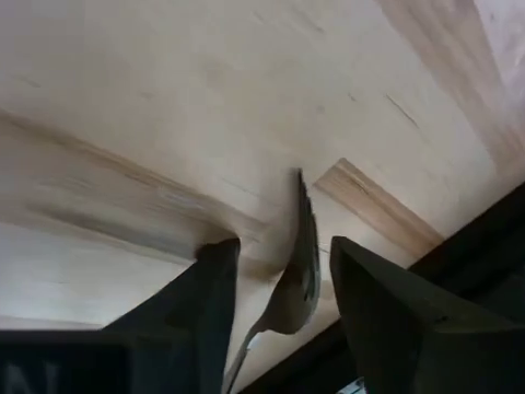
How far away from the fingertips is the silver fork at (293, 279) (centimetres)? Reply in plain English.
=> The gap between the jaw tips and the silver fork at (293, 279) is about 0.8 centimetres.
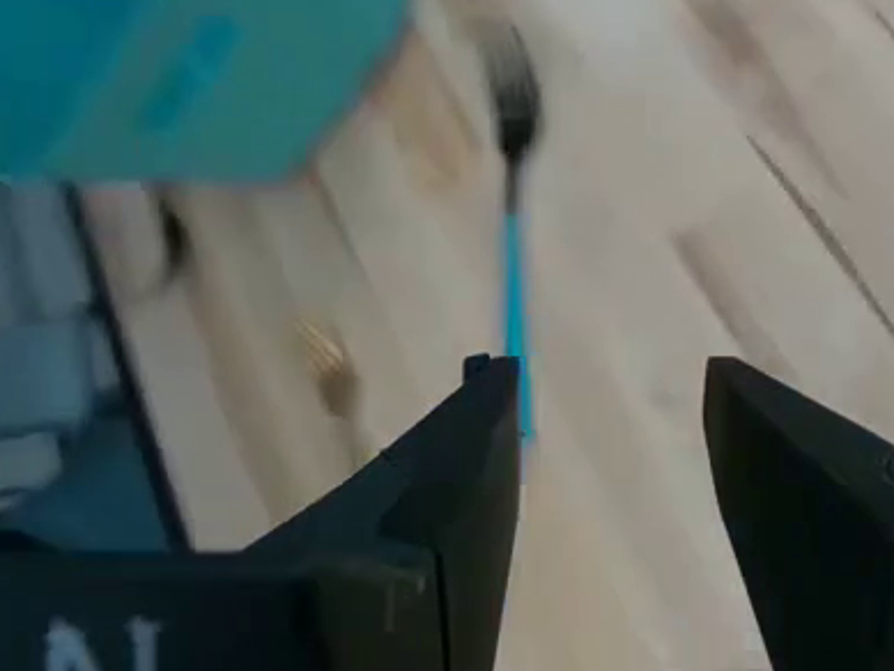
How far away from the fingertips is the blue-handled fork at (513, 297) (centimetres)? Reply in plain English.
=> The gap between the jaw tips and the blue-handled fork at (513, 297) is about 19.8 centimetres.
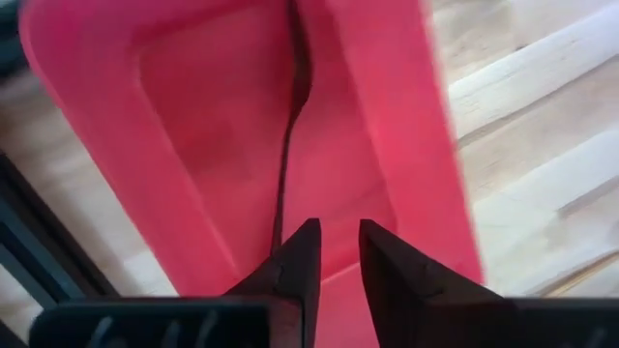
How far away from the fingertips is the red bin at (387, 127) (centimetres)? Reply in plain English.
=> The gap between the jaw tips and the red bin at (387, 127) is about 10.3 centimetres.
